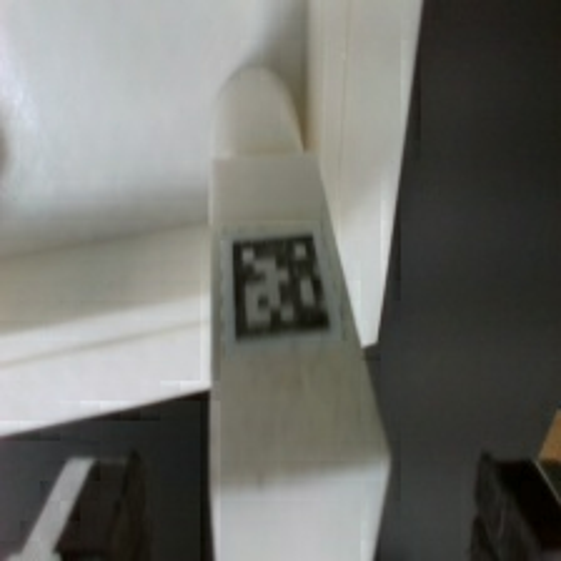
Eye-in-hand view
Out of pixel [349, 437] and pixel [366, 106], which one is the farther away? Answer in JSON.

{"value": "pixel [366, 106]"}

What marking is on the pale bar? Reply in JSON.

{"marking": "square black-and-white pixelated code"}

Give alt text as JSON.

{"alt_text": "Pale rectangular bar with a square coded marker, beside a white edged surface over a dark grey background"}

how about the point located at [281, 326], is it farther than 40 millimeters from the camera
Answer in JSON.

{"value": true}

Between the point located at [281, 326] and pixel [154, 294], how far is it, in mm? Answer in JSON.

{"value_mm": 69}

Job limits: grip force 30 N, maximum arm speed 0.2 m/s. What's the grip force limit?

30 N

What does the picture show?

A close view of a pale, box-shaped bar with a black-and-white square marker on it, in front of a white edged surface and a dark grey background.

